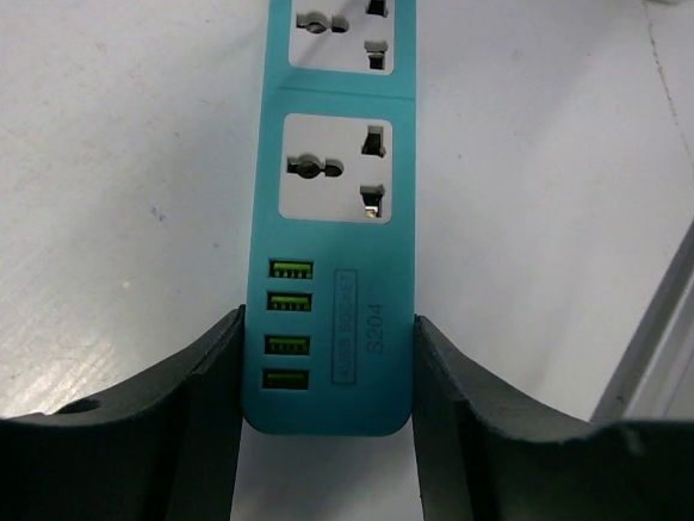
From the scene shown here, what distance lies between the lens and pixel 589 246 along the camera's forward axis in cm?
20.4

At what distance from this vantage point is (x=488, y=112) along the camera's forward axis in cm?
20.3

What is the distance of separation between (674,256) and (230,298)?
0.668 feet

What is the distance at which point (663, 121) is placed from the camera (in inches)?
9.11

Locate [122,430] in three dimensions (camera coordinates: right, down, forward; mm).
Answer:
(-30, 23, 62)

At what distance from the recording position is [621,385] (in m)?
0.196

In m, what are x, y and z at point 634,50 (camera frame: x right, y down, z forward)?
(0.146, -0.107, 0.235)

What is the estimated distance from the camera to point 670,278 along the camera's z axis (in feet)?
0.702

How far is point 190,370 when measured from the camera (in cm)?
9.5

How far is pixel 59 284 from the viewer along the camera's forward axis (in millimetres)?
146

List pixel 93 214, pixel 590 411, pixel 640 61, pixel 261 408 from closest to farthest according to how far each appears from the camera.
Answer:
pixel 261 408 → pixel 93 214 → pixel 590 411 → pixel 640 61

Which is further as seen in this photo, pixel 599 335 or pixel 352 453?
pixel 599 335

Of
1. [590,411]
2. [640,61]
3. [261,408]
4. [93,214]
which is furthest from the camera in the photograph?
[640,61]

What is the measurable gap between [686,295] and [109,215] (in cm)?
24.5

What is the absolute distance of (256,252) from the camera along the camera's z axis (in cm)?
13.4

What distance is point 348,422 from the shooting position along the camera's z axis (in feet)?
0.428

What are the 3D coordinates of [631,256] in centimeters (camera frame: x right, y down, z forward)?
(13.0, -0.2, 21.0)

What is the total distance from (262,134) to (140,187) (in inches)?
1.97

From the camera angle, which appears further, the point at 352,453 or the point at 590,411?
the point at 590,411

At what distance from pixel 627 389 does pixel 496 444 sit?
17.1 cm

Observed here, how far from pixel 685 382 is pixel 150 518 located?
0.225 meters

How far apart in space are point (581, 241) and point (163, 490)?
0.625ft

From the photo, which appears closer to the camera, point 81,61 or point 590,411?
point 81,61
